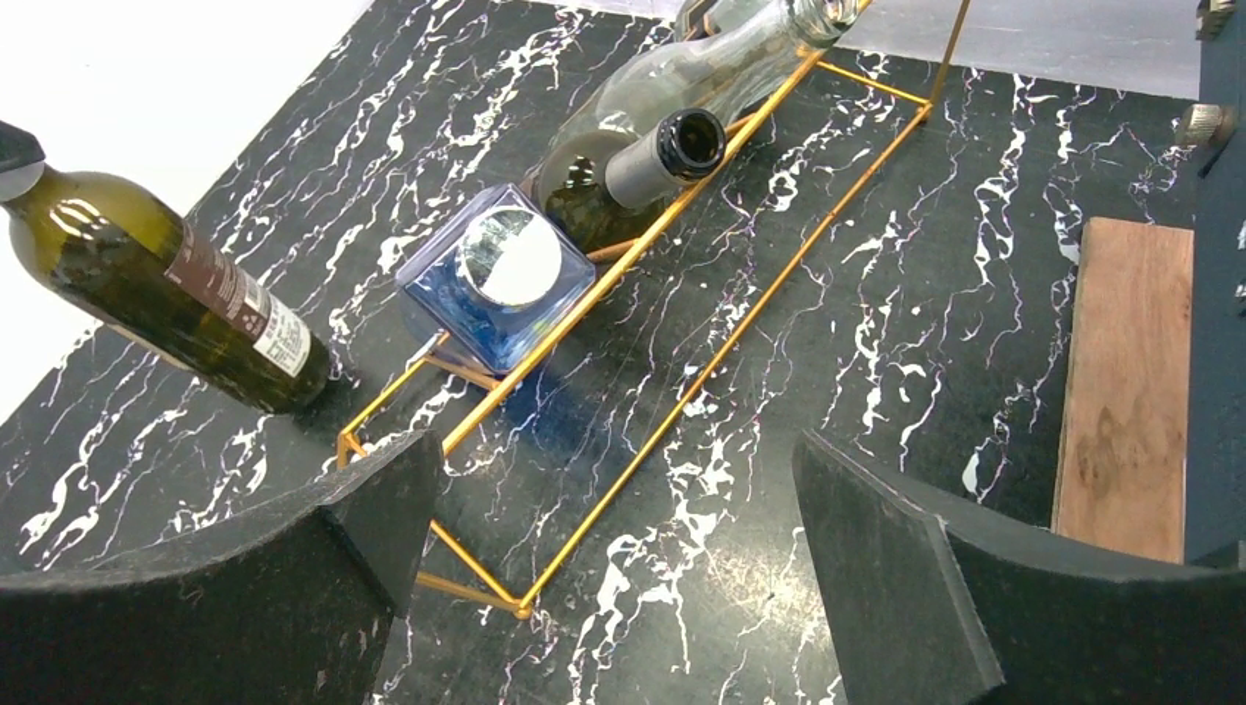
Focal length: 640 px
Any idea how wide the blue bottle at pixel [495, 278] is?
A. 1 centimeter B. 4 centimeters C. 2 centimeters D. 6 centimeters
D. 6 centimeters
How far apart are the wine bottle at pixel [106, 246] and the dark bottle at pixel [607, 199] in real space, point to point?
A. 27 centimeters B. 10 centimeters C. 17 centimeters
A. 27 centimeters
what is distance of the rack to the camera
A. 24 centimeters B. 14 centimeters C. 42 centimeters
C. 42 centimeters
The wine bottle at pixel [106, 246] — depth?
A. 150 centimeters B. 71 centimeters C. 16 centimeters D. 34 centimeters
D. 34 centimeters
